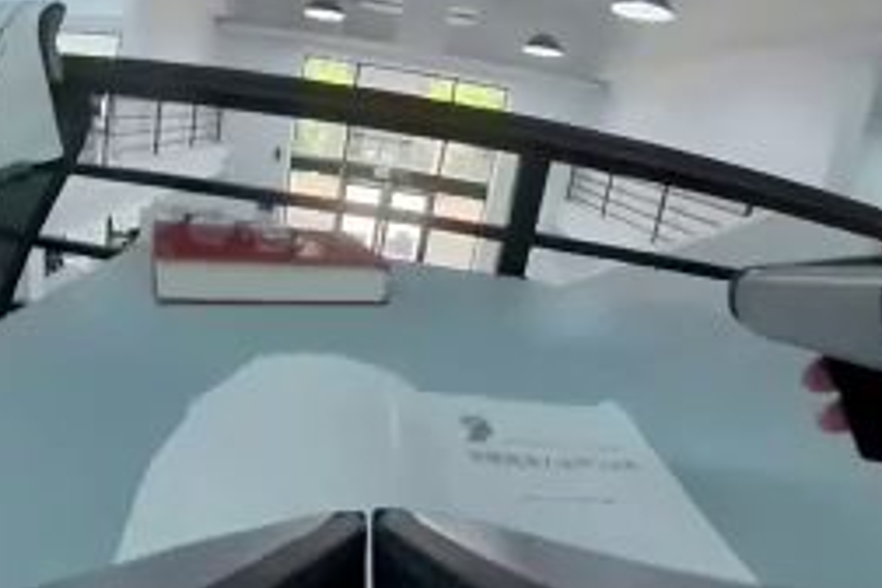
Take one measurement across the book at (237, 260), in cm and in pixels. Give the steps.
True span ~ 26.7 cm
Edge pixels: (155, 260), (383, 260)
Span in the image = 383 - 155 = 228 px
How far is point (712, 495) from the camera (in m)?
0.322
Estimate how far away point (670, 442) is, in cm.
38.7
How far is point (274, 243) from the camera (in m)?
0.622
